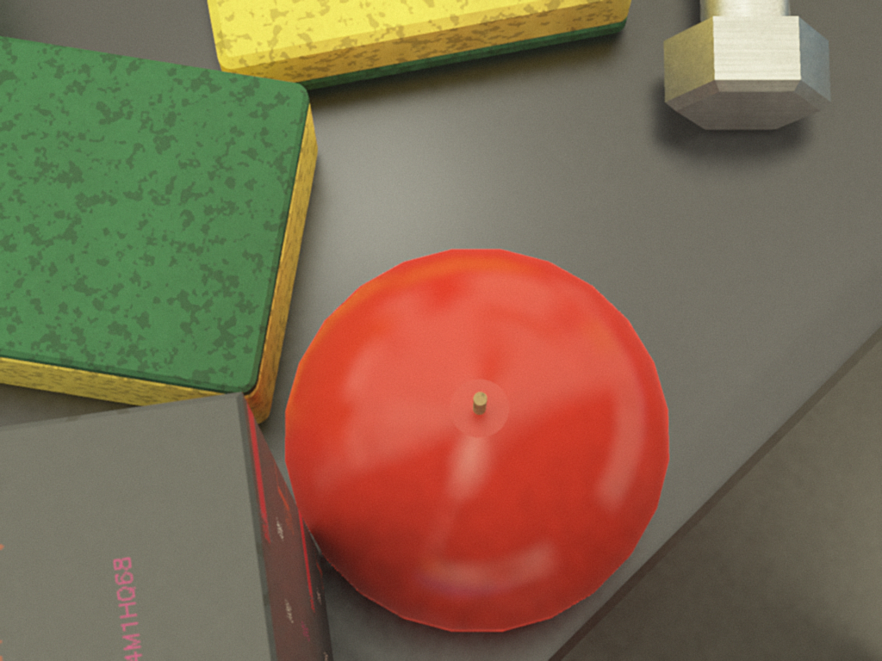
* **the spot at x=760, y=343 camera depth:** 19.5 inches.
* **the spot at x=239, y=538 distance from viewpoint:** 11.6 inches.
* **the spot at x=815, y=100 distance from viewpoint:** 19.1 inches.
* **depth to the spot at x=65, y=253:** 18.0 inches.
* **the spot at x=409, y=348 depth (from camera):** 16.8 inches.
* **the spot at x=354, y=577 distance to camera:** 17.4 inches.
